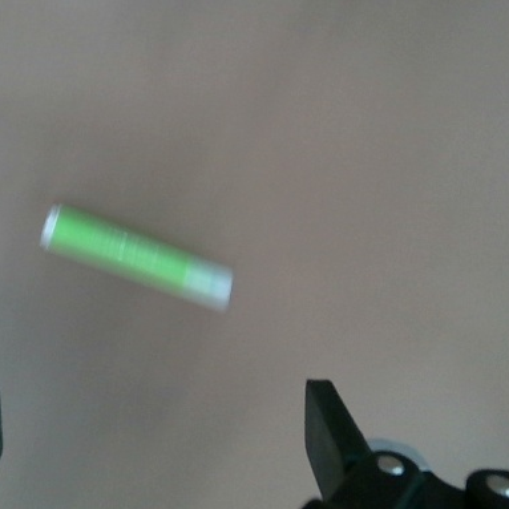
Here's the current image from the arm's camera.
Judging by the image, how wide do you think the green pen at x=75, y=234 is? My estimate is 0.031 metres.
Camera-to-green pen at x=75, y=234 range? 0.328 metres from the camera.
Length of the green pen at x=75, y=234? I make the green pen at x=75, y=234 about 0.135 metres.
